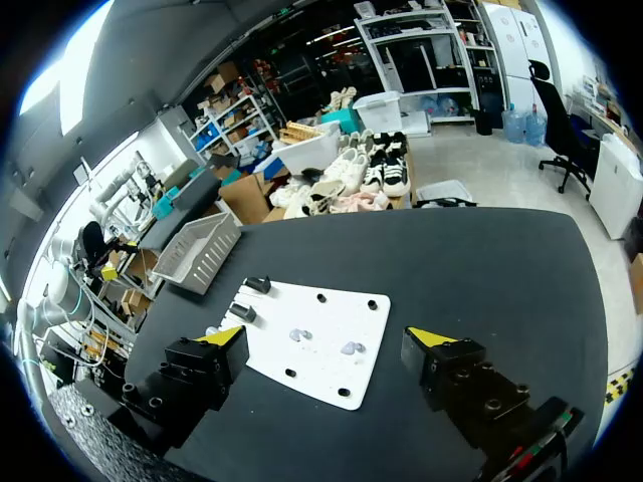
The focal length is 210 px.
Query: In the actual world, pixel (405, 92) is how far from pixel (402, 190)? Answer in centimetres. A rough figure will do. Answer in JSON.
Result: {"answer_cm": 234}
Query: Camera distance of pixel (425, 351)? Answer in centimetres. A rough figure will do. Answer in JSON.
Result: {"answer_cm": 7}
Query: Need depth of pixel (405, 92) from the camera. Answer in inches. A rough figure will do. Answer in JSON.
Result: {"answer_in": 80}
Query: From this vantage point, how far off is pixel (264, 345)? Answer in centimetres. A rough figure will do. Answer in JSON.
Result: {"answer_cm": 30}
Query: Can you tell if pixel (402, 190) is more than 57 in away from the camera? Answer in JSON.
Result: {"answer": false}
